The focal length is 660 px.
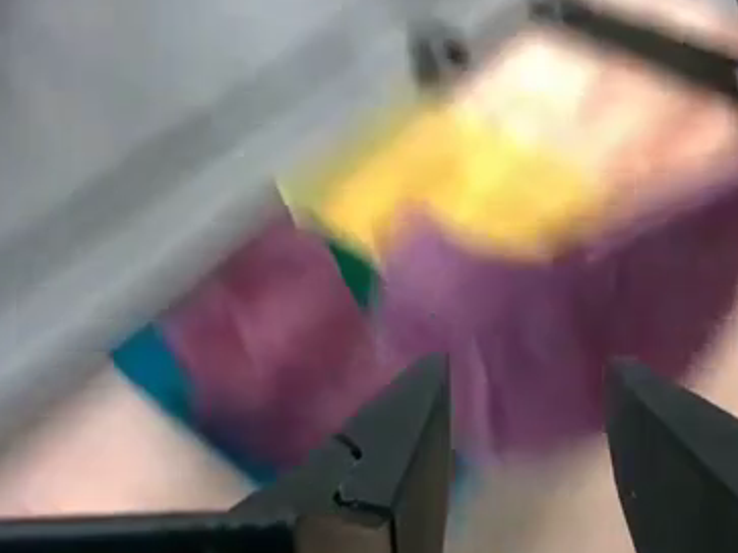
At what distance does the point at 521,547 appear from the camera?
1.441 feet

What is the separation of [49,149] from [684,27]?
6.180ft

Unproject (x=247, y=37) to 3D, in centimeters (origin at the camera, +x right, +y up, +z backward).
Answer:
(-41.9, 84.3, -240.5)

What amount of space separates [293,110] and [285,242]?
172.1cm

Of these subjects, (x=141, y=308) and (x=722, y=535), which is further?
(x=141, y=308)

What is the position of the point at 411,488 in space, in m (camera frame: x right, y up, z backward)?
(0.005, -0.022, -0.068)

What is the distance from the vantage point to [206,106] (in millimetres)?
2174

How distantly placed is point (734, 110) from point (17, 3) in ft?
8.82

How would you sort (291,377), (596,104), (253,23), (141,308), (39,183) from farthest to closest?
(253,23), (39,183), (596,104), (141,308), (291,377)

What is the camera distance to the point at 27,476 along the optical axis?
1.720ft

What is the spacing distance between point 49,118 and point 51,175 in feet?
0.90

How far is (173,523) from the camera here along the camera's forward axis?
0.04 metres

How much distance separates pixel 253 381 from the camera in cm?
46.2

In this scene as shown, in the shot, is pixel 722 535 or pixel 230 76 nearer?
pixel 722 535

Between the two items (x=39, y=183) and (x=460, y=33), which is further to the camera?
(x=39, y=183)

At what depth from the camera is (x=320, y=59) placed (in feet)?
7.53

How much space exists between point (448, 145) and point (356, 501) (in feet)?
2.13

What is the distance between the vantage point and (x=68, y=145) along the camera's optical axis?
6.914 feet

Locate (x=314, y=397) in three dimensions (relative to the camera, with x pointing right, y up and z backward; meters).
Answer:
(-0.036, -0.084, -0.471)

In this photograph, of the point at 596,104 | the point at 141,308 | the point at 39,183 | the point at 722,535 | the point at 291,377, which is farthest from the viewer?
the point at 39,183

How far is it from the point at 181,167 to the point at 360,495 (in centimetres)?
204.1

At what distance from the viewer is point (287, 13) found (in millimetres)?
2483

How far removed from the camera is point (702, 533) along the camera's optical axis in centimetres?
6.8
